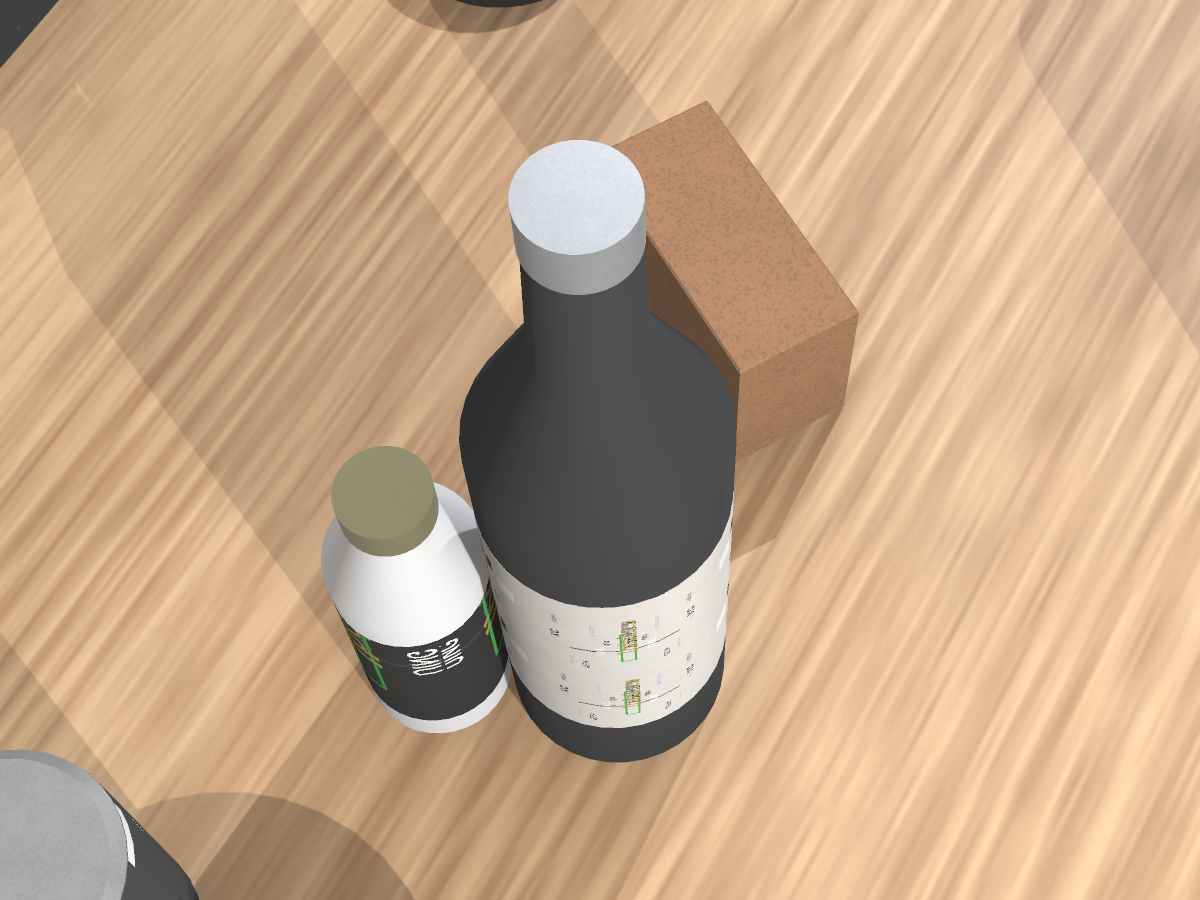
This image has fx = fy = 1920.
Depth reading at the bottle @ [601, 474]? Tell me briefly. -> Looks like 48.8 centimetres.
In this picture, how far from the camera is the point at [102, 875]? Tell me briefly. -> Its depth is about 55.3 centimetres.
How far away from the viewer does the box @ [740, 278] sit? Tell me briefly. -> The depth is 67.5 centimetres.
The point at [777, 73] is how far from the camera? Tell me briefly. -> Somewhere near 80.2 centimetres.
